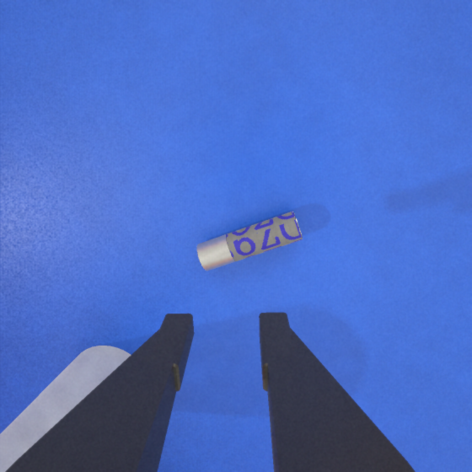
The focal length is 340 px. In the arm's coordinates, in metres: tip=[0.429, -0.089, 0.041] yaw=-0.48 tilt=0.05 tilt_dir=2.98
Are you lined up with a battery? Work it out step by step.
Battery: at (249, 241)
Where the gripper would land: (238, 254)
Offset right in the image ≈ 0.006 m
Offset up in the image ≈ 0.006 m
Image right, in the arm's axes = (cos(yaw), sin(yaw)) = (cos(-0.48), sin(-0.48)) = (0.887, -0.462)
Image up, in the arm's axes = (-sin(yaw), cos(yaw)) = (0.462, 0.887)
Move = offset right * image right + offset up * image up = 0.006 * (0.887, -0.462) + 0.006 * (0.462, 0.887) = (0.008, 0.003) m
Target = tip + move = (0.429, -0.089) + (0.008, 0.003) = (0.437, -0.086) m
Length of the move = sqrt(0.008^2 + 0.003^2) = 0.009 m
Lined up (within 0.02 m)? 0.009 < 0.02, so yes
